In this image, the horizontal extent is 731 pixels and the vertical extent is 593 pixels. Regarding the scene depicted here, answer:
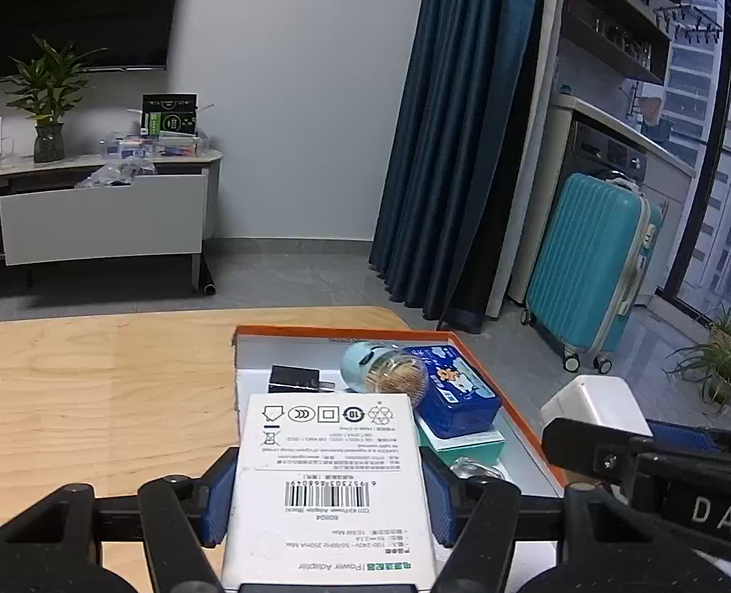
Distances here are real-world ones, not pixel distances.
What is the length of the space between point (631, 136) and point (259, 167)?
1.487 m

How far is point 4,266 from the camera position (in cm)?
124.4

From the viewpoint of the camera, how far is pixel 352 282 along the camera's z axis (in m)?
1.647

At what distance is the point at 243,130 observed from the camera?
58.60 inches

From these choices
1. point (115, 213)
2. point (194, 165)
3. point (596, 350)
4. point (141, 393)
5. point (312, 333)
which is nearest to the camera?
point (141, 393)

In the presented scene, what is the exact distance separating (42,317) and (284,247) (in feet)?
3.120

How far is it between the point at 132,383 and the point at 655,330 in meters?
2.313

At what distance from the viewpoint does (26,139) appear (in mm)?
1107

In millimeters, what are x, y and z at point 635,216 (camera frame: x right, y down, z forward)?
(797, -258, 1162)

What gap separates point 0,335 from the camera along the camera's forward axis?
1.201ft

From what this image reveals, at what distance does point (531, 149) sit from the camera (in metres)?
1.334

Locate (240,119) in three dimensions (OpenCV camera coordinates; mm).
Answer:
(-419, -631, 1463)

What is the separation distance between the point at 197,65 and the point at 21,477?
144.9 cm

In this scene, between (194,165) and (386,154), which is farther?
(386,154)

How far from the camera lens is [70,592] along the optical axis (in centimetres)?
4.5

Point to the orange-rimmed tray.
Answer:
(527, 426)

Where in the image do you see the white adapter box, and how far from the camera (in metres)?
(329,487), 0.119 metres

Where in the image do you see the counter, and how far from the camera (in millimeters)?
(77, 402), 311 millimeters

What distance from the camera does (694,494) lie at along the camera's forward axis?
0.108 m

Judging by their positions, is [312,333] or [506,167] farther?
[506,167]
